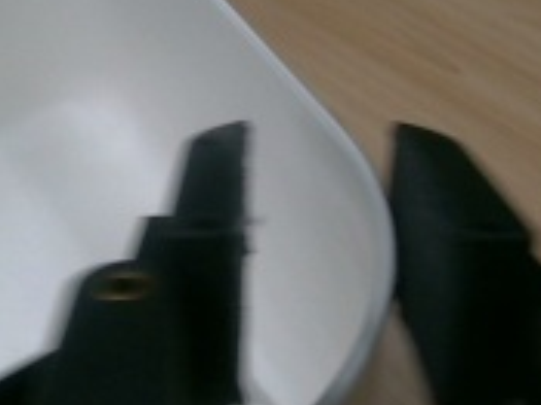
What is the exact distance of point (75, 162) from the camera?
0.943ft

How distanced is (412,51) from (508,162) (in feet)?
0.26

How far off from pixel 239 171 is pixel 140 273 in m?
0.02

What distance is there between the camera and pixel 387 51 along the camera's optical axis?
32.7cm

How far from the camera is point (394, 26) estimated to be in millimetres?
336

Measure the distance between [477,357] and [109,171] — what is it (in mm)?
224

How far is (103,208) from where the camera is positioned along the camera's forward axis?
272 millimetres

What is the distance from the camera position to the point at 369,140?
0.30 metres

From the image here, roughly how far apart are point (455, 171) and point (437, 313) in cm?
2.0

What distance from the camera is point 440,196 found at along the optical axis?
0.08 meters

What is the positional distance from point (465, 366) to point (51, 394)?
0.147 ft

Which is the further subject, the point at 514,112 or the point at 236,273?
the point at 514,112

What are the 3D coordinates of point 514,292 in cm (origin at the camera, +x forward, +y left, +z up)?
(7.4, -2.6, -1.0)

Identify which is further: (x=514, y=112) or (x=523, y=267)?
(x=514, y=112)

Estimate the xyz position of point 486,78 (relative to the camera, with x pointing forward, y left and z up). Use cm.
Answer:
(30.7, -9.9, 5.7)

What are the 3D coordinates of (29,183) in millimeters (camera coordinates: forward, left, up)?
(287, 104, 8)

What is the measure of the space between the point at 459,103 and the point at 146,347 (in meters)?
0.27

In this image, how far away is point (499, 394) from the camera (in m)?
0.08

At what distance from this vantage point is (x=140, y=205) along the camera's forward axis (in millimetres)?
266

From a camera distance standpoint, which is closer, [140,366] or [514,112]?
[140,366]

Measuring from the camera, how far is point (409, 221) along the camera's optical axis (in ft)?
0.29
